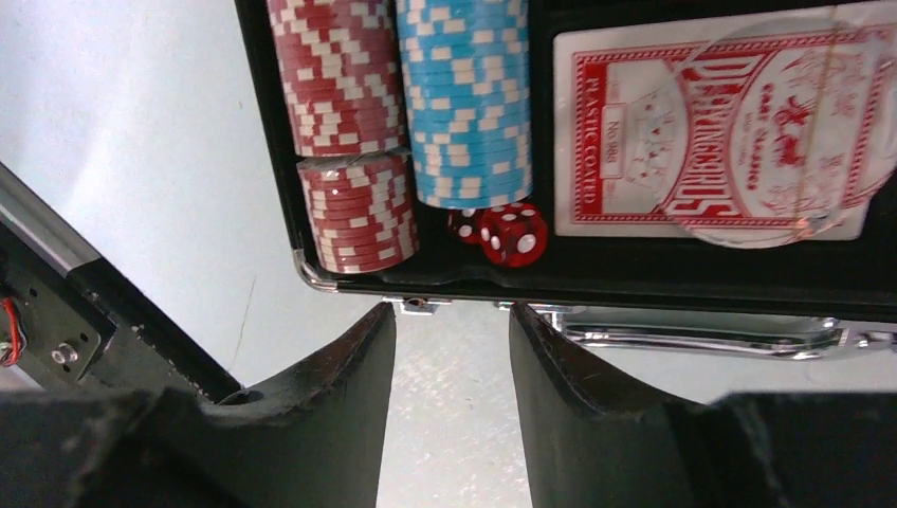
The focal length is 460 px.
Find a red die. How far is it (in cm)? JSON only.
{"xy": [512, 224], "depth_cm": 15.2}
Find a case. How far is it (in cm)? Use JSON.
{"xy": [808, 277], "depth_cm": 13.3}
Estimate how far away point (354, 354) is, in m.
0.098
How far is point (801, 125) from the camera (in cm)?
12.5
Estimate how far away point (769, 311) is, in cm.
14.1
